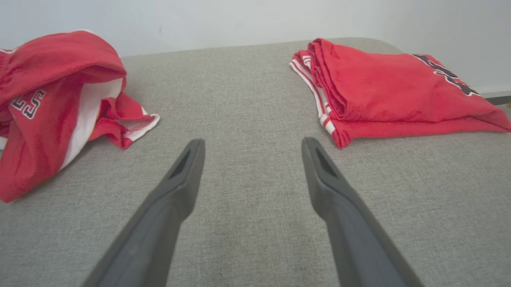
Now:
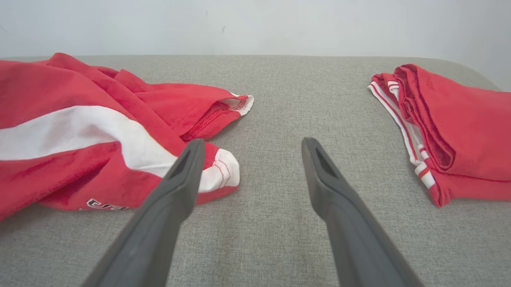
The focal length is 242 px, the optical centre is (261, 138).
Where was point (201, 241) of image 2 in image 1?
[134, 207]
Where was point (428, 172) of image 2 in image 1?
[329, 121]
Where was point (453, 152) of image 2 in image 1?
[345, 101]
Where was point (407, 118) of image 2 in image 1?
[317, 84]
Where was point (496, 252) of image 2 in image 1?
[387, 176]
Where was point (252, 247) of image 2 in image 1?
hidden
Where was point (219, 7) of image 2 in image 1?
[153, 8]
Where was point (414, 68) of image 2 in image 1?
[320, 41]
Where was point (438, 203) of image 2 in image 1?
[339, 146]
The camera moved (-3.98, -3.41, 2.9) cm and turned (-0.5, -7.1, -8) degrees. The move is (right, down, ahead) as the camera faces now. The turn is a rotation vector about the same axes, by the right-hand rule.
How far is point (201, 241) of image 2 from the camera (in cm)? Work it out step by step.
Match in image 1: (134, 207)
Lens distortion: small
Corrected for the turn = (134, 207) rotated by (0.5, 7.1, 8) degrees = (163, 186)
Parallax in y = 186 - 241 = -55 px
Pixels from centre = 186 - 138 = 48 px
Depth = (focal length * move down - pixels from centre * move ahead) / parallax = (242 * (-3.41) - 48 * 2.9) / (-55) = (-825.22 - 139.2) / (-55) = -964.42 / (-55) = 17.5 cm
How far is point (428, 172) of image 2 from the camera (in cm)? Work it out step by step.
Match in image 1: (329, 121)
Lens distortion: small
Corrected for the turn = (329, 121) rotated by (0.5, 7.1, 8) degrees = (365, 130)
Parallax in x = 365 - 428 = -63 px
Pixels from centre = 365 - 261 = 104 px
Depth = (focal length * move right - pixels from centre * move ahead) / parallax = (242 * (-3.98) - 104 * 2.9) / (-63) = (-963.16 - 301.6) / (-63) = -1264.76 / (-63) = 20.1 cm
